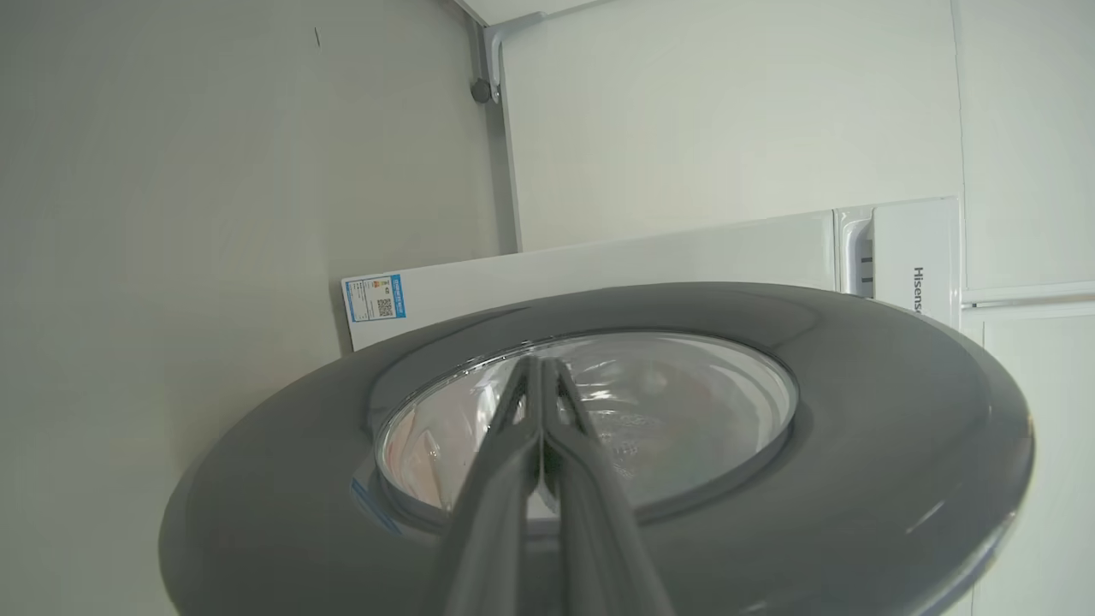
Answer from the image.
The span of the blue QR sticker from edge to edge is 2.5 inches.
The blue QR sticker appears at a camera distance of 24.6 inches.
